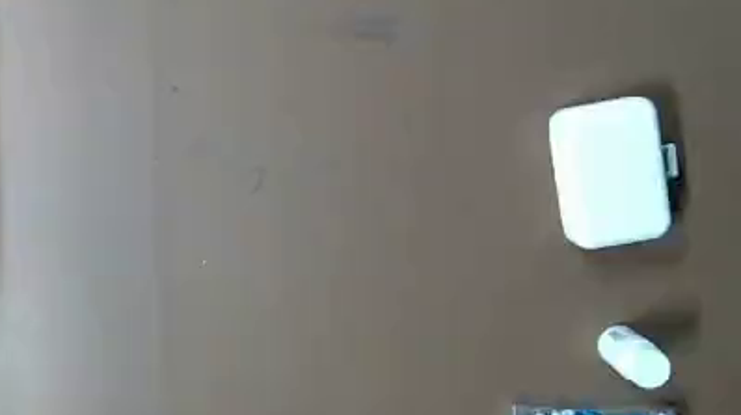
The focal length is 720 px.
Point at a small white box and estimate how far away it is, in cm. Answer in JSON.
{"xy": [607, 144], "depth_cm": 52.7}
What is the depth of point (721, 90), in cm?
55.5
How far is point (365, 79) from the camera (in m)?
0.566
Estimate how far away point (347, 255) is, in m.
0.580
